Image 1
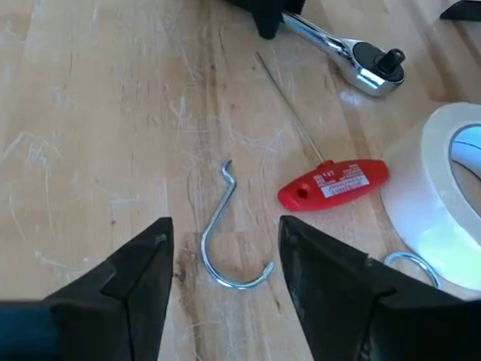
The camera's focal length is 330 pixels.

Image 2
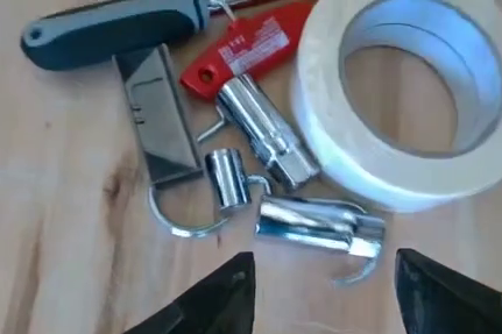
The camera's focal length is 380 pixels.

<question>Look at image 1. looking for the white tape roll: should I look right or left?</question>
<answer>Right</answer>
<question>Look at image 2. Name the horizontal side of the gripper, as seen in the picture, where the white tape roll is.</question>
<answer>Right</answer>
